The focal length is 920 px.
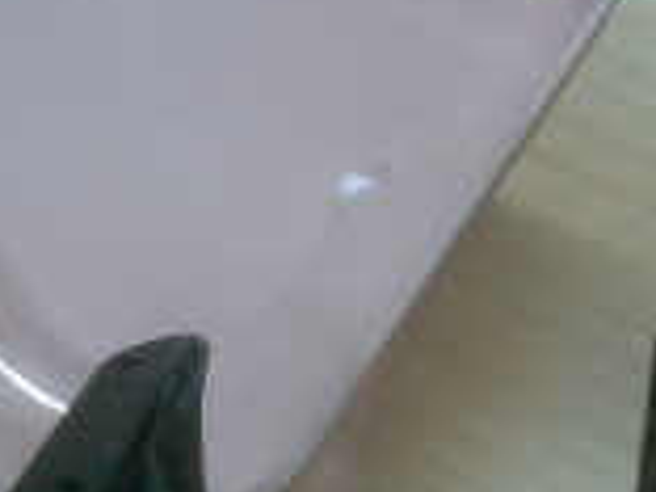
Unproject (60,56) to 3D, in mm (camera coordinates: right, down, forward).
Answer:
(-56, -39, 196)

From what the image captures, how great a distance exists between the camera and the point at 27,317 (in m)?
0.163

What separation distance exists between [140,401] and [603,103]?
22.8 cm

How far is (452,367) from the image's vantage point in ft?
0.809

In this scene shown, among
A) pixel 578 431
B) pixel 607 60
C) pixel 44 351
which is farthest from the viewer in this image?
pixel 607 60

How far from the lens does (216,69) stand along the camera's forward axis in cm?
19.2

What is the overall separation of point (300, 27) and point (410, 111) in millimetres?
32

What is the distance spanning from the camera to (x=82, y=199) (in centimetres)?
17.7

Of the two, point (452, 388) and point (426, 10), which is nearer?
point (426, 10)

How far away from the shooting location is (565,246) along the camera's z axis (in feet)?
0.850

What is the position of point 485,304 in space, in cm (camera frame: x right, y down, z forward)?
(4.4, 1.7, 25.3)

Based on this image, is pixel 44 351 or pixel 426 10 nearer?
pixel 44 351

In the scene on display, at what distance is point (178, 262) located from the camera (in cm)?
16.9

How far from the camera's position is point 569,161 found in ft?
0.892

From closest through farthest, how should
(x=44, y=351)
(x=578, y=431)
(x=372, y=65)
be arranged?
(x=44, y=351) → (x=372, y=65) → (x=578, y=431)

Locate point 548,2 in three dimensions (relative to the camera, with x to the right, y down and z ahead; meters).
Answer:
(0.046, -0.050, 0.194)

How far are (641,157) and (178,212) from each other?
15.4 cm

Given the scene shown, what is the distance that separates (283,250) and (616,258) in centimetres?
12.5

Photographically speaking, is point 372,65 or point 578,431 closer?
point 372,65

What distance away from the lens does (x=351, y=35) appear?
0.635ft

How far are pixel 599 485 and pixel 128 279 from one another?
133 mm

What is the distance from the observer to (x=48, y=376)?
0.513ft

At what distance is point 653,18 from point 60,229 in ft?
0.671
